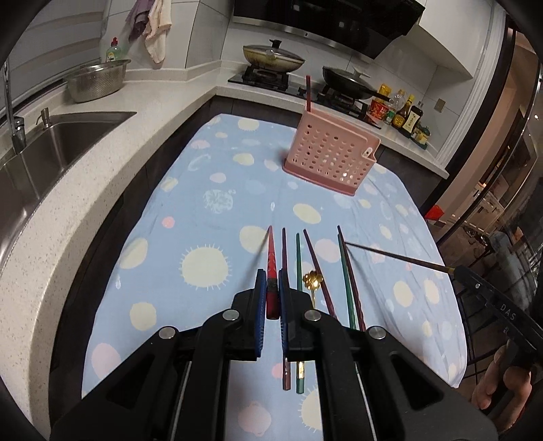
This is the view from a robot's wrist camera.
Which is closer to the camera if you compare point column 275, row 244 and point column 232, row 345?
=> point column 232, row 345
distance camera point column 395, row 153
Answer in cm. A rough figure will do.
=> 86
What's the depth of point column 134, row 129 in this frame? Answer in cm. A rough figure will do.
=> 32
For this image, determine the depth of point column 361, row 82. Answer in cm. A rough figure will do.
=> 83
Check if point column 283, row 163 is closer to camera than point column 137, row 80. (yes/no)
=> yes
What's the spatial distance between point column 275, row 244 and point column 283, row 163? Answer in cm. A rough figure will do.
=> 23
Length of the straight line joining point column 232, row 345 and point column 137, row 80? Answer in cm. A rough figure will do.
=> 98
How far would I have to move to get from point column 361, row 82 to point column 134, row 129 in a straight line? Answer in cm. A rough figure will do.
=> 104
